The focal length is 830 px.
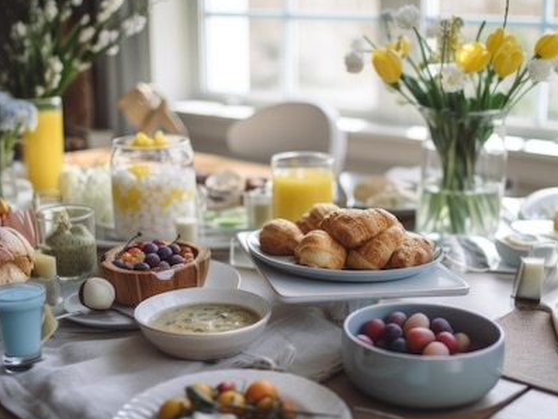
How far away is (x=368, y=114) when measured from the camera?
3469 mm

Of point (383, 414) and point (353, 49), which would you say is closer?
point (383, 414)

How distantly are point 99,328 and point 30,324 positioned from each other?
14 centimetres

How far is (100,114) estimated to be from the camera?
166 inches

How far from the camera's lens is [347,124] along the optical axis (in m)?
3.44

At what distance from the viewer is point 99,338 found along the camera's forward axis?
1.24 meters

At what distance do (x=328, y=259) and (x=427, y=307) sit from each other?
0.19 m

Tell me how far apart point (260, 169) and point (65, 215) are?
1.04 m

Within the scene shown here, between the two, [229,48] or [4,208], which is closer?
[4,208]

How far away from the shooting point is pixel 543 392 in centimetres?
106

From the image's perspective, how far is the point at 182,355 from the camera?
1.14 meters

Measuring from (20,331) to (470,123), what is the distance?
3.08 feet

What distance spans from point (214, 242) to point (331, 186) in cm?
27

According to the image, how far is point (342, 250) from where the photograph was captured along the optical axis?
1.29 metres

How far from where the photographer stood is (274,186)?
1769 mm

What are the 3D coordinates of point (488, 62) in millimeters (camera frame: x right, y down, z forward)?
(396, -278, 1561)

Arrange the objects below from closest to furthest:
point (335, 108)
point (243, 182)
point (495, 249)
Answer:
point (495, 249) → point (243, 182) → point (335, 108)

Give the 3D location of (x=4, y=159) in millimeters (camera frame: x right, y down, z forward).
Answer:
(-631, -115, 1986)

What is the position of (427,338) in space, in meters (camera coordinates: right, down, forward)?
(0.19, 0.16, 1.05)

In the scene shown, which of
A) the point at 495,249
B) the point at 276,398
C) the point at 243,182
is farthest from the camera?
the point at 243,182

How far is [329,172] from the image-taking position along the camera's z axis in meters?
1.79

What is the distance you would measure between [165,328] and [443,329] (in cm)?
39

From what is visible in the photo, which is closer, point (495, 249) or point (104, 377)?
point (104, 377)
